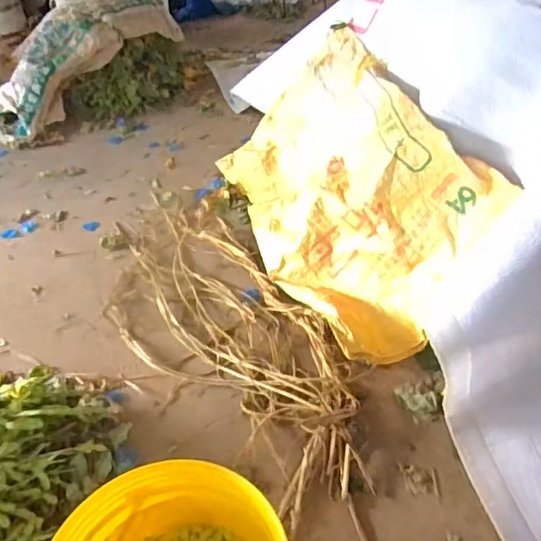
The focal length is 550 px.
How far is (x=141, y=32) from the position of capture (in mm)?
2066

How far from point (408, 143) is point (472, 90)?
7.83 inches

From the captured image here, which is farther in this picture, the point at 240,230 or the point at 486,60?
the point at 240,230

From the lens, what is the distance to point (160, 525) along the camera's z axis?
701 mm

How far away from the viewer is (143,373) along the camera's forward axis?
1066 millimetres

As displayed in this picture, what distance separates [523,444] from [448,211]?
439 millimetres

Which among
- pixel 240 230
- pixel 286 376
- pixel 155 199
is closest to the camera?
pixel 286 376

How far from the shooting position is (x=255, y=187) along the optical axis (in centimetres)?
161.8

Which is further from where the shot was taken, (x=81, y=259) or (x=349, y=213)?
(x=81, y=259)

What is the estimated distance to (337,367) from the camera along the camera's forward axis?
104.5 centimetres

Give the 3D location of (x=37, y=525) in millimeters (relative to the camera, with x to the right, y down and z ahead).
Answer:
(-339, 372, 805)

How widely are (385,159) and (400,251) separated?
0.187 m

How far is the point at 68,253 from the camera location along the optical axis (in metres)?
1.390

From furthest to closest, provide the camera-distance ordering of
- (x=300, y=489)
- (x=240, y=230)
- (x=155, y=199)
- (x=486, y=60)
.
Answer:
(x=155, y=199) → (x=240, y=230) → (x=486, y=60) → (x=300, y=489)

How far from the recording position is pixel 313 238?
1.220 m

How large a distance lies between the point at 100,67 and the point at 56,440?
1.488m

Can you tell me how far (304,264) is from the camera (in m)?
1.242

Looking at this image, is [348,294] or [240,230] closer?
[348,294]

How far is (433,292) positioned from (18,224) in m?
1.089

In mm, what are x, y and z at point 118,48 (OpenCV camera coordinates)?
(-555, -808, 2013)

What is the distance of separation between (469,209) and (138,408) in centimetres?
71.7

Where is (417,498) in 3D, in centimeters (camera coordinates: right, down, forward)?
(22.6, 35.0, 84.9)

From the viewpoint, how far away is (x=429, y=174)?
3.476 ft
